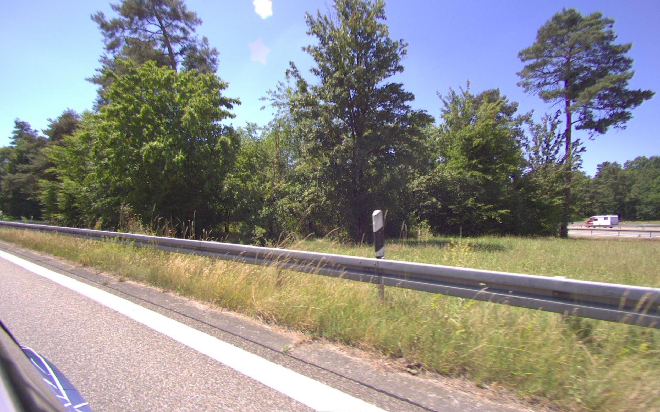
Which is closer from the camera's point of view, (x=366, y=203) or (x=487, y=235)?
(x=366, y=203)

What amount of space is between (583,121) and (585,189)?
6.16 meters

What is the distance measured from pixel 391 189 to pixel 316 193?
4145mm

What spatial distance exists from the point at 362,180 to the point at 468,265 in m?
6.68

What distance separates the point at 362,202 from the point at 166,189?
7.62 m

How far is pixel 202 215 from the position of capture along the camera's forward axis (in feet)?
48.0

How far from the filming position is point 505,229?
2112 centimetres

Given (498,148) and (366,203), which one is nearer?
(366,203)

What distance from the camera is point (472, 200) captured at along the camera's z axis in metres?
20.0

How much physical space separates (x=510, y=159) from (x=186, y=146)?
61.0 feet

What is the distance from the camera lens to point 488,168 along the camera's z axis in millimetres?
20375

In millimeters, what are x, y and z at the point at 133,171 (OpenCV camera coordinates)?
(-7817, -1317, 13991)

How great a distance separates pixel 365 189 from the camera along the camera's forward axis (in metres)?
14.9

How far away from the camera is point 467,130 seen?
2173cm

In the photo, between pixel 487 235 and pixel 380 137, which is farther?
pixel 487 235

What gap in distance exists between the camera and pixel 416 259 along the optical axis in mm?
9076

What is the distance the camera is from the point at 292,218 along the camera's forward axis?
40.1 ft

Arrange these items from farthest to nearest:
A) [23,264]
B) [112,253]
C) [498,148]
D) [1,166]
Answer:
[1,166] → [498,148] → [23,264] → [112,253]

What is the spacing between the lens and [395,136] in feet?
47.1

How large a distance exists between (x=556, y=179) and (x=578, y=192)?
5521mm

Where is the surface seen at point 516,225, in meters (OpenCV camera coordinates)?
(12.29, 1.26, 22.05)

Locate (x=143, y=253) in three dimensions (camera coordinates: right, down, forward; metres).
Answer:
(-4.48, 1.17, 8.48)

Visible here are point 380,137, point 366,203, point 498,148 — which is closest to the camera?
point 380,137
